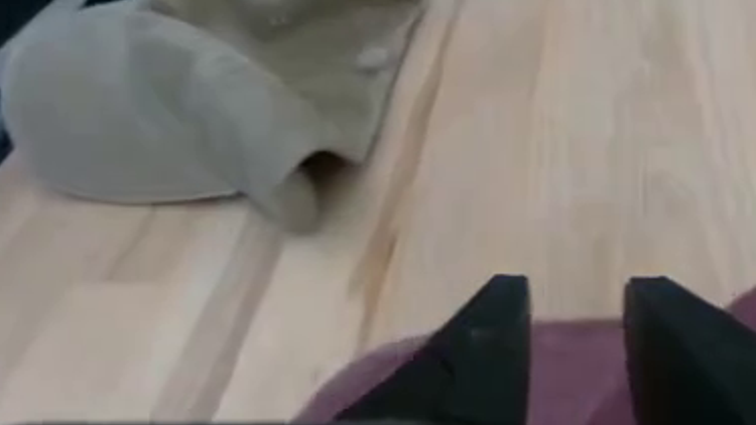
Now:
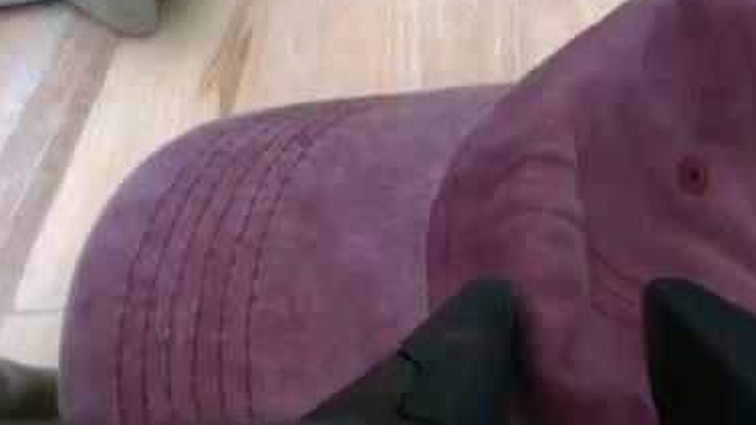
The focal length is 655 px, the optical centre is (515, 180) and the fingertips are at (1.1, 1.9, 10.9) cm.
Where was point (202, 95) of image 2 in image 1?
[350, 298]
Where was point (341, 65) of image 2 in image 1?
[473, 273]
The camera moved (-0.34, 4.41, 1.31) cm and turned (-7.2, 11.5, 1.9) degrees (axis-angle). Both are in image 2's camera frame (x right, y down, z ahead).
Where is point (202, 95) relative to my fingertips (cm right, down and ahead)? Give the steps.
In image 1: (350, 298)
Lens distortion: small
With the camera's turn undone = (350, 298) rotated by (7.2, -11.5, -1.9) degrees = (207, 228)
Shift in y = 228 - 95 = 133 px
Pixels from centre = 228 - 180 = 48 px
Depth = (focal length * move down - pixels from centre * move ahead) / shift = (655 * 4.41 - 48 * 1.31) / 133 = (2888.55 - 62.88) / 133 = 2825.67 / 133 = 21.2 cm
Right of the camera = (x - centre x) * depth / focal length = (202 - 515) * 21.2 / 655 = -10.1 cm
Down from the camera = (y - centre y) * depth / focal length = (95 - 180) * 21.2 / 655 = -2.8 cm
Offset = (right, down, depth) - fingertips = (-10.1, -2.8, 21.2) - (1.1, 1.9, 10.9) = (-11.2, -4.7, 10.3) cm
Between the fingers? no
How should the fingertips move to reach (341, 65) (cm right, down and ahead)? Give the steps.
In image 1: (473, 273)
Lens distortion: small
With the camera's turn undone = (473, 273) rotated by (7.2, -11.5, -1.9) degrees = (340, 195)
Shift in y = 195 - 65 = 130 px
Pixels from centre = 195 - 180 = 15 px
Depth = (focal length * move down - pixels from centre * move ahead) / shift = (655 * 4.41 - 15 * 1.31) / 130 = (2888.55 - 19.65) / 130 = 2868.9 / 130 = 22.1 cm
Right of the camera = (x - centre x) * depth / focal length = (341 - 515) * 22.1 / 655 = -5.9 cm
Down from the camera = (y - centre y) * depth / focal length = (65 - 180) * 22.1 / 655 = -3.9 cm
Offset = (right, down, depth) - fingertips = (-5.9, -3.9, 22.1) - (1.1, 1.9, 10.9) = (-7.0, -5.8, 11.2) cm
Between the fingers? no
